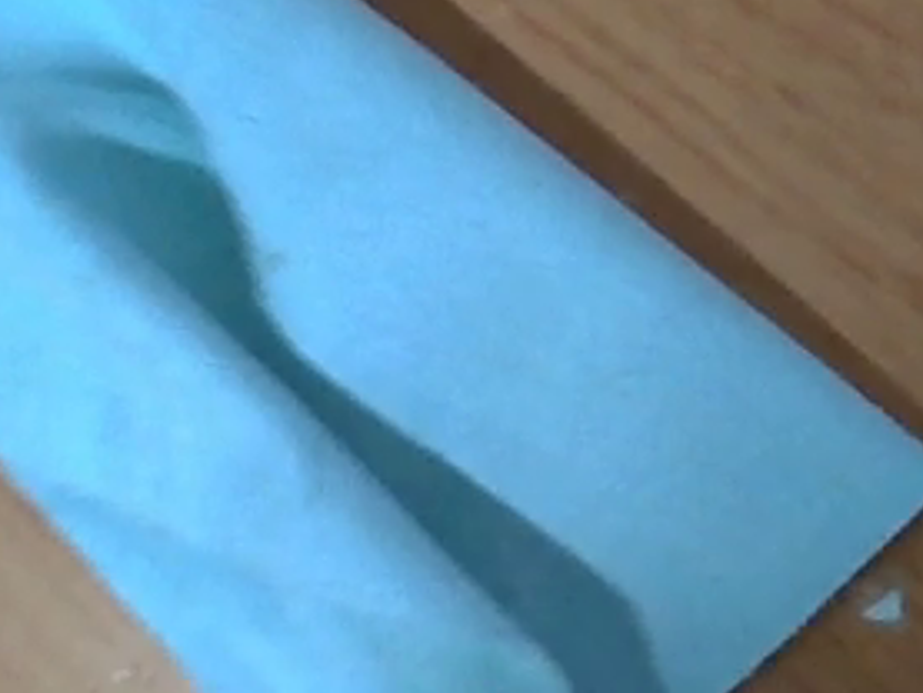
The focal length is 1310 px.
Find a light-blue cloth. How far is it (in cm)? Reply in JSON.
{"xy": [444, 468], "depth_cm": 10.8}
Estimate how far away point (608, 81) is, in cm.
10.6
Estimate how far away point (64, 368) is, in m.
0.118
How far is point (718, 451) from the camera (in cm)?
10.2
